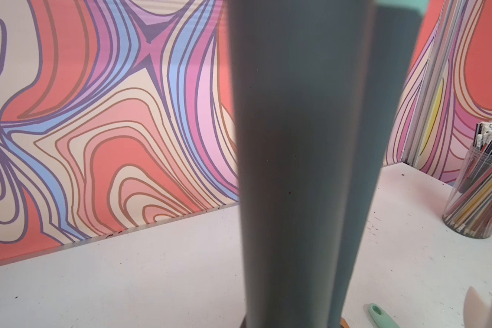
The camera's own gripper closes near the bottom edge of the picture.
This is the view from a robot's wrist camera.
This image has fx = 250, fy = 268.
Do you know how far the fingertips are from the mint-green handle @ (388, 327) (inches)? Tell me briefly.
Approximately 11.1 inches.
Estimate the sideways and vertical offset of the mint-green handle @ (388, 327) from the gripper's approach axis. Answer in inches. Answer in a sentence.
It's 5.4 inches right and 8.0 inches down.
